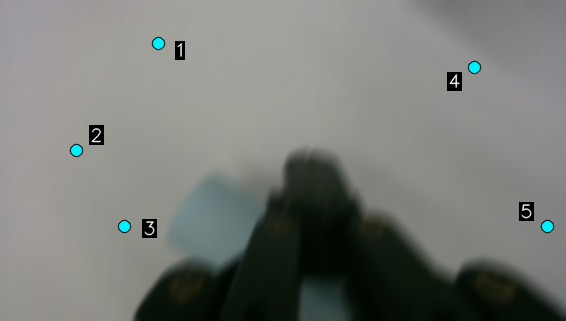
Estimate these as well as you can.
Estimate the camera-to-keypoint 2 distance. 0.137 m
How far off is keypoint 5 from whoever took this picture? 0.120 m
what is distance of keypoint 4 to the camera 0.143 m
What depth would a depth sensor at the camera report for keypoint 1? 0.153 m
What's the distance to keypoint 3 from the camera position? 0.126 m
